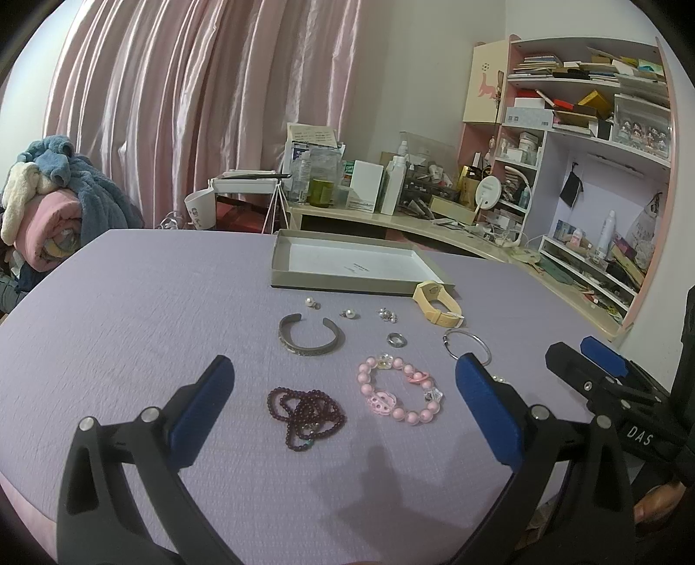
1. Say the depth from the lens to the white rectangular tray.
Around 46.6 cm
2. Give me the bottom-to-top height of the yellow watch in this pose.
Around 3.4 cm
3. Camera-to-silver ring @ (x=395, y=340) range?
Around 31.2 cm
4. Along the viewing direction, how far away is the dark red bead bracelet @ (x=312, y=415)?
Around 20.0 cm
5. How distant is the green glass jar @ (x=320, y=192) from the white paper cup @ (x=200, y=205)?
Around 40.0 cm
